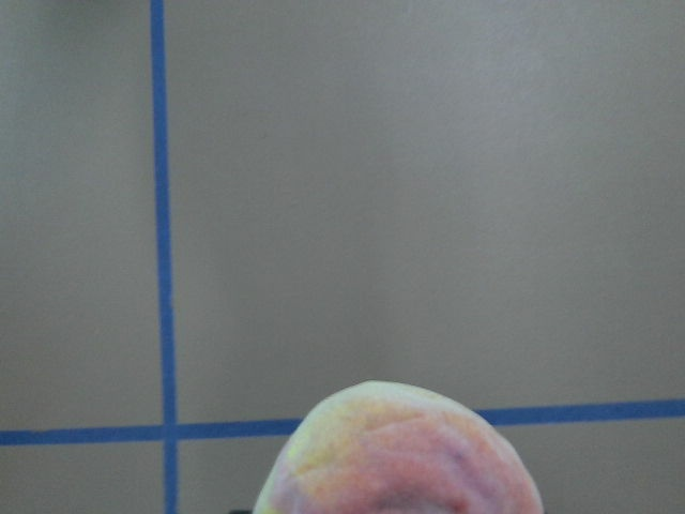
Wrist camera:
The estimated depth of the spot at pixel (606, 327) from the camera is 0.292 m.
From the camera's viewpoint, the closer of the spot at pixel (18, 103) and the spot at pixel (524, 194) is the spot at pixel (524, 194).
Seen from the camera, the spot at pixel (184, 311) lies at a depth of 0.330 m.
The picture puts the spot at pixel (544, 211) at a depth of 0.303 m.
The picture puts the spot at pixel (368, 196) at a depth of 0.319 m.
A string stretched from the spot at pixel (368, 196) to the spot at pixel (184, 311) would measure 0.144 m.
The spot at pixel (217, 253) sits 0.330 m from the camera.
